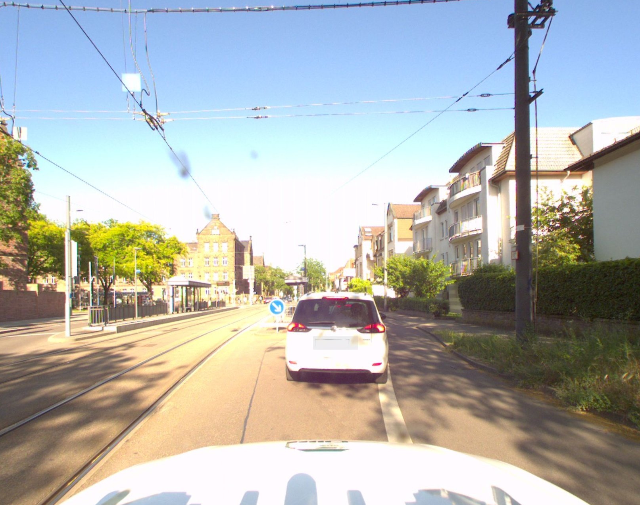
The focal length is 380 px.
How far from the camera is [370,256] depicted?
2529 inches

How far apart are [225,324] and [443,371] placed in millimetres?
15932

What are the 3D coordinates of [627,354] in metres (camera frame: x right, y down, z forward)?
(4.55, 1.52, 5.69)

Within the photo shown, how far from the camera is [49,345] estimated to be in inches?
496

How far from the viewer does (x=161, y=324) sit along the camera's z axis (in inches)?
895

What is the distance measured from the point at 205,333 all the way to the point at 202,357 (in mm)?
7226

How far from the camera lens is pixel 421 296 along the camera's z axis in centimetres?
2932

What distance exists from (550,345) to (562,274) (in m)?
6.97

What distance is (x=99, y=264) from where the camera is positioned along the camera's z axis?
51.4m

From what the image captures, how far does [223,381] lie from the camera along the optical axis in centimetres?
680

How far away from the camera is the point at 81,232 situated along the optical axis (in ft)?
180

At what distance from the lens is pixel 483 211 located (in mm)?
26078

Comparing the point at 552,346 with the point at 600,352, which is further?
the point at 552,346

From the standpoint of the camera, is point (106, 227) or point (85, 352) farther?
point (106, 227)

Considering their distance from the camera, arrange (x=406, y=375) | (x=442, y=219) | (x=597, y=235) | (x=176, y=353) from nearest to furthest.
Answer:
(x=406, y=375) < (x=176, y=353) < (x=597, y=235) < (x=442, y=219)

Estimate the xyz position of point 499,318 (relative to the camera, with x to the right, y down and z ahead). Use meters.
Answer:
(7.30, 2.68, 15.67)

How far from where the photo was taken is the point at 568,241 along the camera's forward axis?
682 inches

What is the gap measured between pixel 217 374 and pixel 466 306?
1459 cm

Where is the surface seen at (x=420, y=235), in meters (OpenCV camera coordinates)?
(10.01, -1.53, 39.18)

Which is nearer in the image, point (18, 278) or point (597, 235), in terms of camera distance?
point (597, 235)

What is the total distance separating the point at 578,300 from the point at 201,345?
37.5 ft

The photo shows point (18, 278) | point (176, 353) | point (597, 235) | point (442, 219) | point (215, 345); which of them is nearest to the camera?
point (176, 353)

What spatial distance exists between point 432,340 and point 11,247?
41.8 meters
